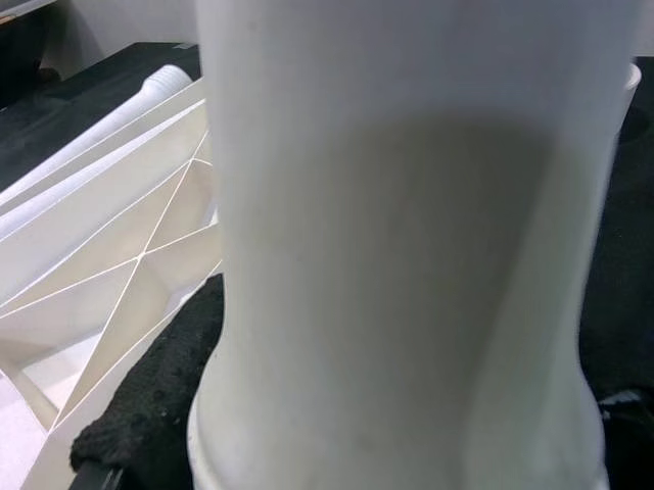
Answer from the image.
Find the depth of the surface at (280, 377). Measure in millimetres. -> Around 63 mm.
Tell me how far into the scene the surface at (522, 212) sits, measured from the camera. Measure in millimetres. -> Around 60 mm.
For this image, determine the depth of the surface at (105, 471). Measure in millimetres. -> Around 57 mm.
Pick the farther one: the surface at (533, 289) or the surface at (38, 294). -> The surface at (38, 294).
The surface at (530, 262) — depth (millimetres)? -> Around 69 mm.
